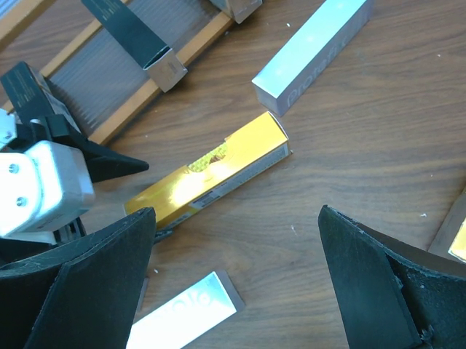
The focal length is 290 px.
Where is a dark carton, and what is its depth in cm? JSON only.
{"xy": [139, 40], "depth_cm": 33.0}
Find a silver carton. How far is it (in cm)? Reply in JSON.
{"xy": [313, 54], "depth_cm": 30.7}
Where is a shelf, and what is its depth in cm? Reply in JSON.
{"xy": [110, 81], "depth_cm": 41.2}
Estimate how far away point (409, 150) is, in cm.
29.9
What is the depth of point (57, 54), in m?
0.43
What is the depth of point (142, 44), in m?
0.33
